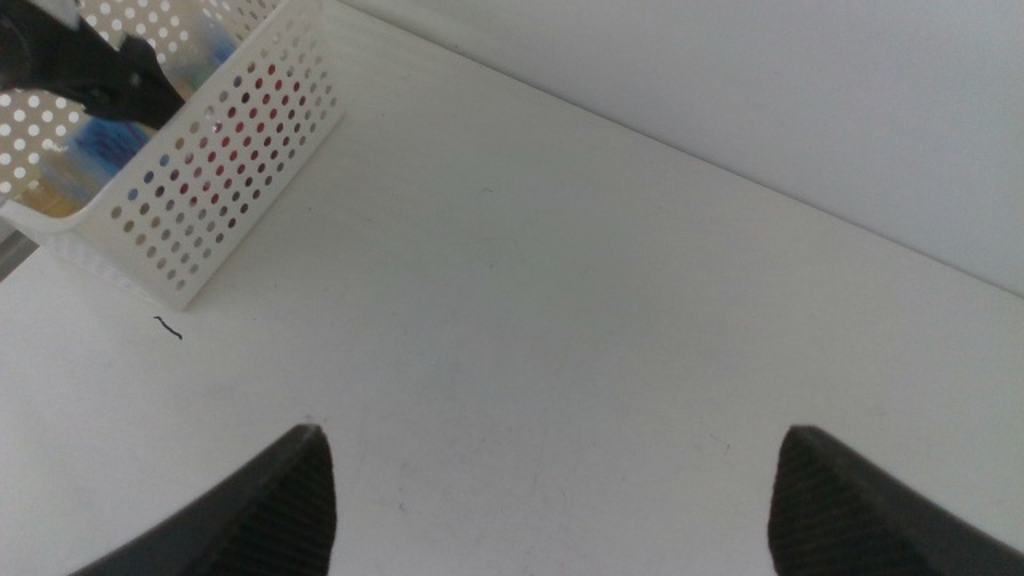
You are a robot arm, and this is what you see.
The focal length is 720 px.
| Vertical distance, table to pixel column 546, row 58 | 30 millimeters. |
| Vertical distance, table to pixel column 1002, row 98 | 159 millimeters. |
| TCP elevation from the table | 367 millimeters. |
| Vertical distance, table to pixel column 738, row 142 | 31 millimeters. |
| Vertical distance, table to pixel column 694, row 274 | 0 millimeters. |
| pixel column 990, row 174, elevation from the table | 101 millimeters. |
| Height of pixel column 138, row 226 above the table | 107 millimeters. |
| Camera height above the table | 486 millimeters. |
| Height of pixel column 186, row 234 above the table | 61 millimeters. |
